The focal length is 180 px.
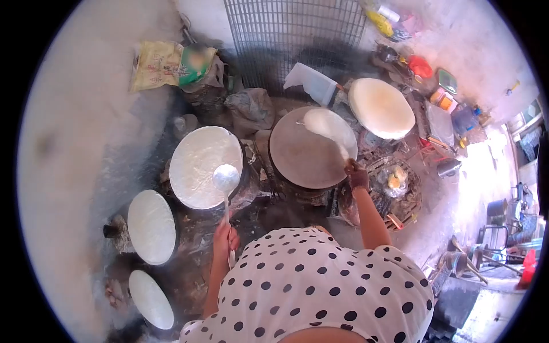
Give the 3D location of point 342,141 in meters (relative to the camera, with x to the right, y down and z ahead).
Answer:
(0.246, -0.145, 0.702)

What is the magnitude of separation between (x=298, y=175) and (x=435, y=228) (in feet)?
4.958

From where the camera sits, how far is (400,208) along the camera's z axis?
2.320 feet

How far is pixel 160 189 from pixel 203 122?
0.835 m

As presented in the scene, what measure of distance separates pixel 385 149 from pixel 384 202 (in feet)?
3.449

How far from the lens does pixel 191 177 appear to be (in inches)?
26.91

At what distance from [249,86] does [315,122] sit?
121.4 cm

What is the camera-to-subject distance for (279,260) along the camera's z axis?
30.8cm

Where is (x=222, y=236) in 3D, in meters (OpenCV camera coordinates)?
(-0.172, 0.169, 0.449)

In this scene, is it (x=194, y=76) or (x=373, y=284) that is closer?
(x=373, y=284)

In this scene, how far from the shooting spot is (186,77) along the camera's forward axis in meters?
0.995

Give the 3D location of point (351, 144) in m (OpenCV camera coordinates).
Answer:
(0.291, -0.136, 0.706)

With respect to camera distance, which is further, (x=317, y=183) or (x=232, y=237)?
(x=317, y=183)

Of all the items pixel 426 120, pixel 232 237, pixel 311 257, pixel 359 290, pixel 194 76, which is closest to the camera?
pixel 359 290

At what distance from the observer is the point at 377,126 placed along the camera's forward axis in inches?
28.02

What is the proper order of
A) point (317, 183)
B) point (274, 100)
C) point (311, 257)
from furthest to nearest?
point (274, 100)
point (317, 183)
point (311, 257)

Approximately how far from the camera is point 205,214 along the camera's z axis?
1092mm

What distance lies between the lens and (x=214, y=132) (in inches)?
28.66

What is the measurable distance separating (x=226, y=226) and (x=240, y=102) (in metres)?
1.286

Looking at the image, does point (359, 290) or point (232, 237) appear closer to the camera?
point (359, 290)

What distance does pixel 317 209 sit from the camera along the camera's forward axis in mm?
1436

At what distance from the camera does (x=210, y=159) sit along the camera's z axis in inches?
27.54

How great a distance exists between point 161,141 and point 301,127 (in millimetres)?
1278
